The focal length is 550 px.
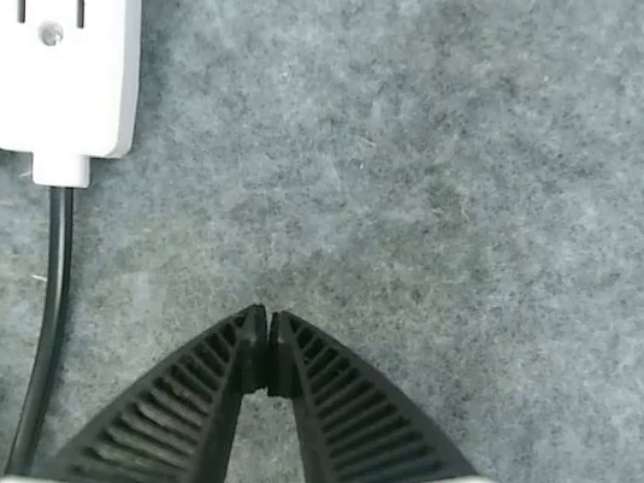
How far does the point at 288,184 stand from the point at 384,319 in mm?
44

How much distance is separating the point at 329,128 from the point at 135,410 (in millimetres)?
85

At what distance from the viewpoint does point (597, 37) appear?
0.519 ft

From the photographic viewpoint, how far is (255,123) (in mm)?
142

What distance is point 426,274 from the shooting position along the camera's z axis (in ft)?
0.484

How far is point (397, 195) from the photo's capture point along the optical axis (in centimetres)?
14.5

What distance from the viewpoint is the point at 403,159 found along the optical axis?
0.146 meters

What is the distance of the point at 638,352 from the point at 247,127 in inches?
4.81

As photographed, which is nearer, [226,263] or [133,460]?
[133,460]

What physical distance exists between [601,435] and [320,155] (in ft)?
0.347

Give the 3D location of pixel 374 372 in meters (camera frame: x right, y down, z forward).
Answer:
(0.010, 0.025, 0.104)

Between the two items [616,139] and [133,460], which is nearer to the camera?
[133,460]

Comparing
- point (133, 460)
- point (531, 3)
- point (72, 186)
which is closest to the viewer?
point (133, 460)

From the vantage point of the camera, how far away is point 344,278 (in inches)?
5.57

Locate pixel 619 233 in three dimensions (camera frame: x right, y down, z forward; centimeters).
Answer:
(8.2, -0.2, 15.6)

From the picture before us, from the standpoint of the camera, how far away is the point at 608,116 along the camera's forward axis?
0.156 m

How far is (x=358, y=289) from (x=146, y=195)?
60 mm

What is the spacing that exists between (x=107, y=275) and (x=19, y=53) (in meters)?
0.058

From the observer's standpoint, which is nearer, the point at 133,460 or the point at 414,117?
the point at 133,460

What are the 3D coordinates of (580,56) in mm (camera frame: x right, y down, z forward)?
(72, -52, 157)

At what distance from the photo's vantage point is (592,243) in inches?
6.07

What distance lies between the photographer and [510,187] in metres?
0.150

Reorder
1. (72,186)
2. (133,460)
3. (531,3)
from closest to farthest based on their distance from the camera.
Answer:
(133,460) → (72,186) → (531,3)
